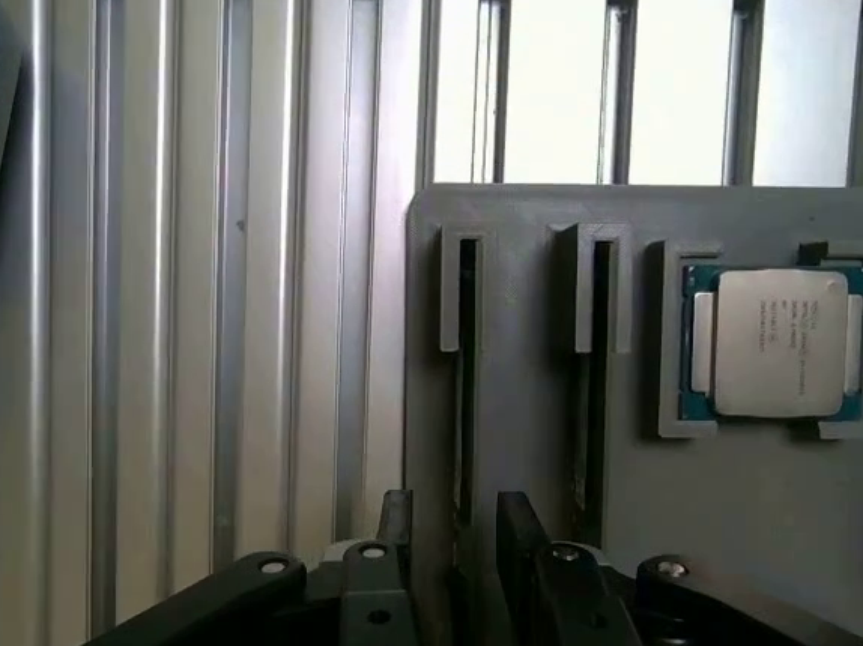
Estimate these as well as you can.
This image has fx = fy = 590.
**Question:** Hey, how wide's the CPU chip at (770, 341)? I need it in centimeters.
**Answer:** Roughly 4.9 cm

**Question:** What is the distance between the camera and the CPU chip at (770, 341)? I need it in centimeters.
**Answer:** Roughly 16.7 cm

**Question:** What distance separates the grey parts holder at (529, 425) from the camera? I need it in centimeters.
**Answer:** Roughly 18.3 cm

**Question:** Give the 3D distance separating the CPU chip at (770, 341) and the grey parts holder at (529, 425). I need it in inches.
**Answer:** Roughly 2.8 in

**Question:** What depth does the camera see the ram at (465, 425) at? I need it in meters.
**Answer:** Roughly 0.178 m

